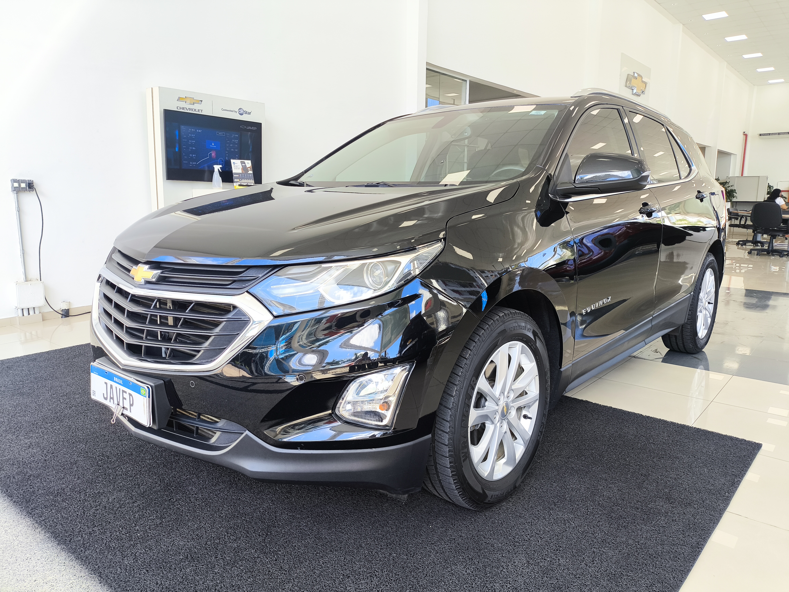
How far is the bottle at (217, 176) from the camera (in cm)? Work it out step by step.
Edge pixels: (215, 164), (217, 188)
Real span ≈ 22.7 cm
Span in pixels = sqrt((217 - 215)^2 + (188 - 164)^2) = 24 px
Focal length ≈ 570 px
Distance from the camera = focal length * real span / span in pixels = 570 * 22.7 / 24 = 539.1 cm
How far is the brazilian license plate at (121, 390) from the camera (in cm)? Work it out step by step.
Edge pixels: (91, 364), (150, 425)
Real span ≈ 27.5 cm
Span in pixels = sqrt((150 - 91)^2 + (425 - 364)^2) = 85 px
Distance from the camera = focal length * real span / span in pixels = 570 * 27.5 / 85 = 184.4 cm
